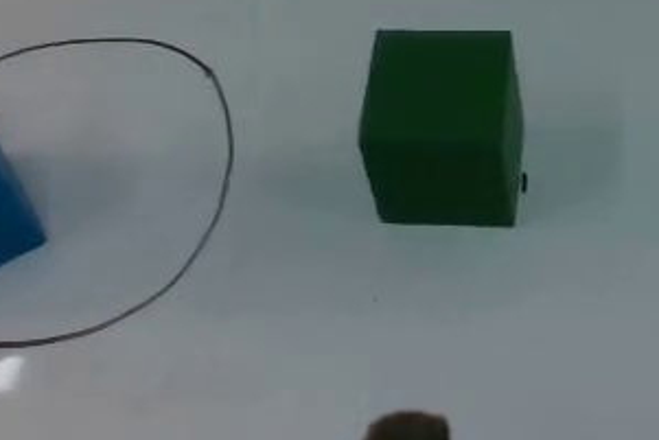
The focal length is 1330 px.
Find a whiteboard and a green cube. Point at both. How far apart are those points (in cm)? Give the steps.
Whiteboard: pixel (585, 340), depth ≈ 43.6 cm
Green cube: pixel (438, 121), depth ≈ 43.6 cm
Gap in the image plane ≈ 8.6 cm
Depth gap = 43.6 - 43.6 = 0.0 cm
Straight-line distance = √(gap in the image plane² + depth gap²) = √(8.6² + 0.0²) = 8.6 cm
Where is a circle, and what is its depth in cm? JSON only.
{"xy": [119, 158], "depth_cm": 50.6}
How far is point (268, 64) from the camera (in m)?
0.530
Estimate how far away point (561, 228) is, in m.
0.466
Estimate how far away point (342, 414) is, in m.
0.428
